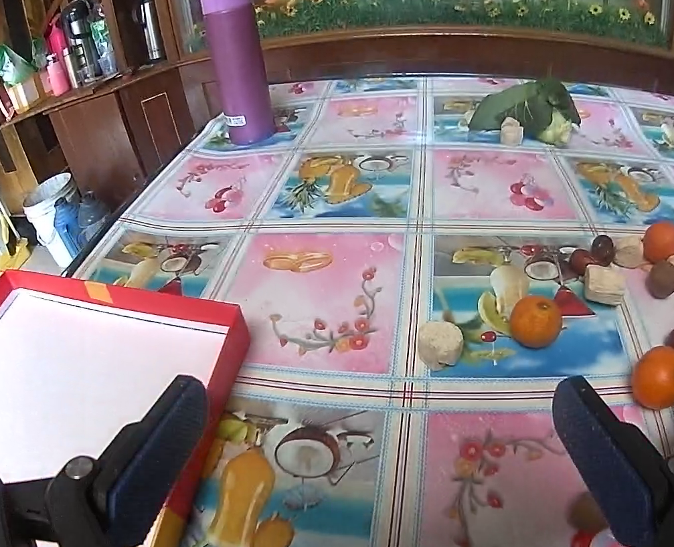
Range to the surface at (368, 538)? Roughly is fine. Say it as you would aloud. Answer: Sixteen centimetres.
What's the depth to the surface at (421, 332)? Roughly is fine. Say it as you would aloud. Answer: Twenty-two centimetres.
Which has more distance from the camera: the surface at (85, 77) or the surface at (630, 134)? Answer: The surface at (85, 77).
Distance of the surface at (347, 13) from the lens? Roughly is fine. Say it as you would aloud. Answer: One hundred fourteen centimetres.
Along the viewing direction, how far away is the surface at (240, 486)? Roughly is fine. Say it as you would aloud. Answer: Eighteen centimetres.
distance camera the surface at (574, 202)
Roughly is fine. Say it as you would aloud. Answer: Thirty-two centimetres.
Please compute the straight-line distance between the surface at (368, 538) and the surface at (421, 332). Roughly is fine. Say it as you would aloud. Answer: Eleven centimetres.
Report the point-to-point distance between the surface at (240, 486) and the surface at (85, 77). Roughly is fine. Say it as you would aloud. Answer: One hundred seventy-nine centimetres.
